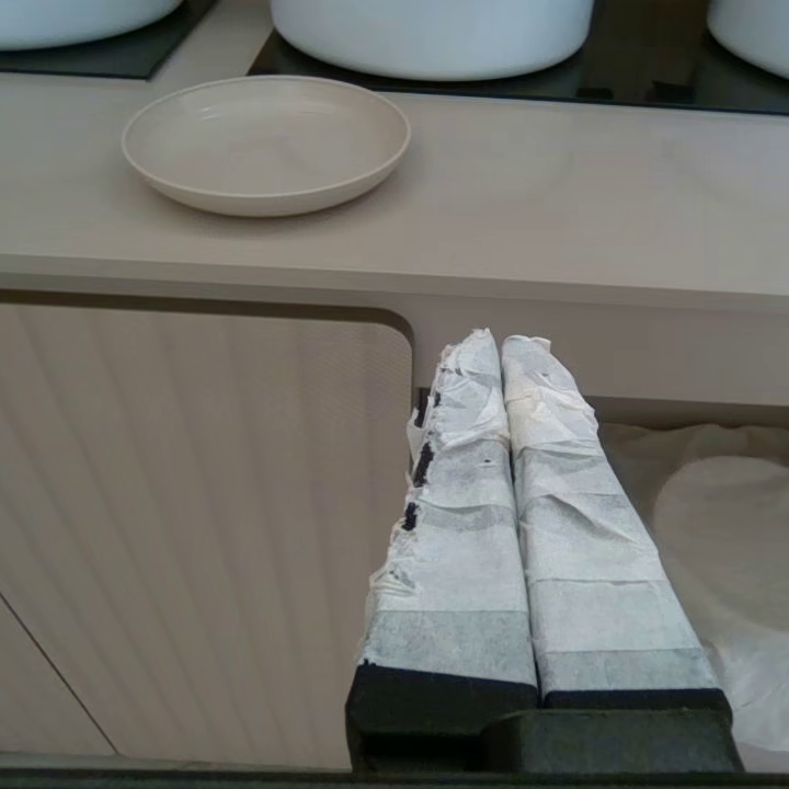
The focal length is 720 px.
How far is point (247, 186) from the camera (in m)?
0.485
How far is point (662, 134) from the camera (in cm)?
58.3
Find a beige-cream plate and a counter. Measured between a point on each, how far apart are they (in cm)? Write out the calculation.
Beige-cream plate: at (266, 140), depth ≈ 53.5 cm
Counter: at (723, 219), depth ≈ 49.3 cm
Offset across the image ≈ 33.2 cm
Depth offset = 53.5 - 49.3 = 4.2 cm
Total distance = sqrt(offset across the image^2 + depth offset^2) = sqrt(33.2^2 + 4.2^2) = 33.5 cm
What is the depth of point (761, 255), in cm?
46.4
